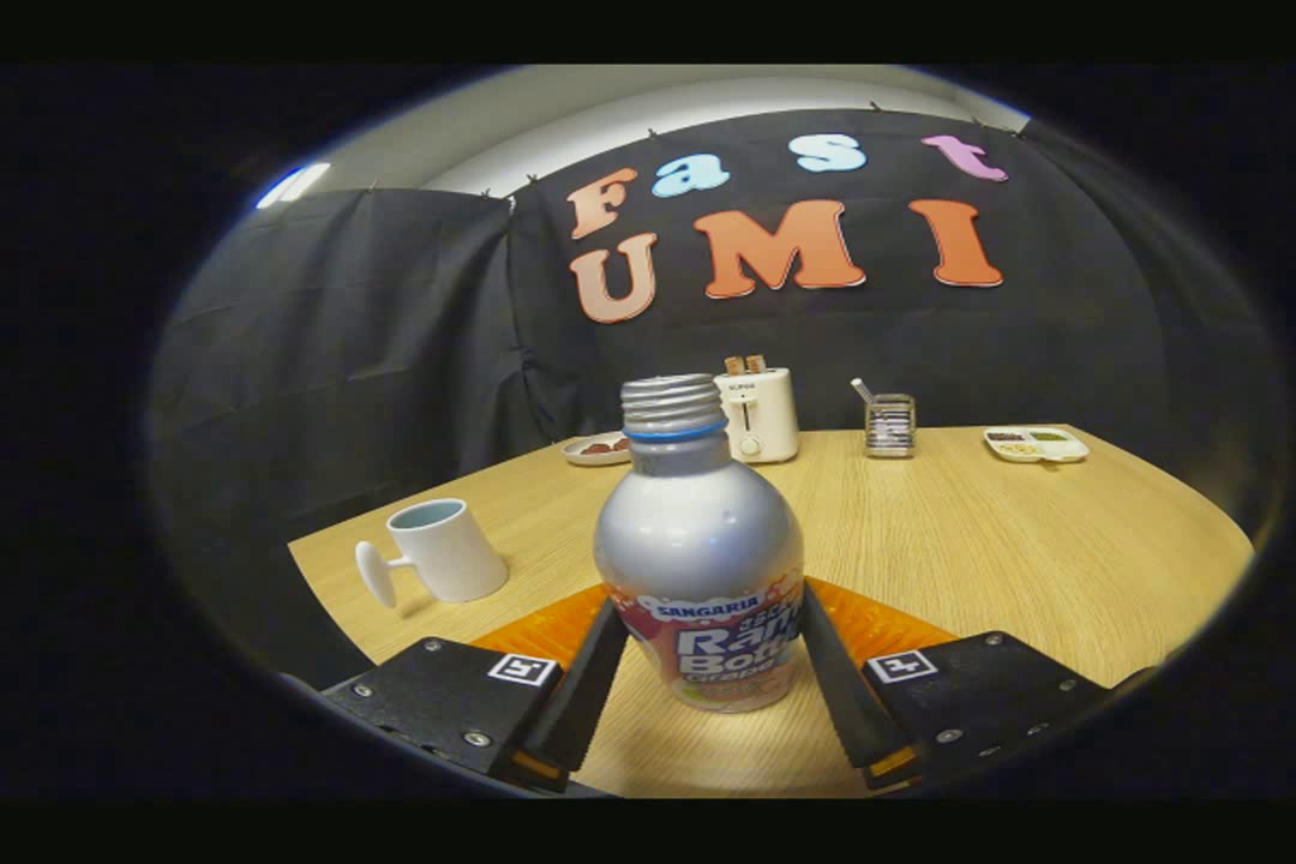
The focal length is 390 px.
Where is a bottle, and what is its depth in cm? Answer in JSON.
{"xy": [699, 558], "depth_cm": 9.5}
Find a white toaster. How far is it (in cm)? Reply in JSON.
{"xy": [760, 415], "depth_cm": 56.4}
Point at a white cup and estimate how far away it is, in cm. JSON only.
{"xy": [442, 551], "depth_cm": 24.7}
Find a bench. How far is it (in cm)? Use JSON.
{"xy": [1003, 540], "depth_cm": 24.6}
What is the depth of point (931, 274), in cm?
64.8
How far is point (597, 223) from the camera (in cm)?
89.5
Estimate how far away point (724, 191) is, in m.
0.75
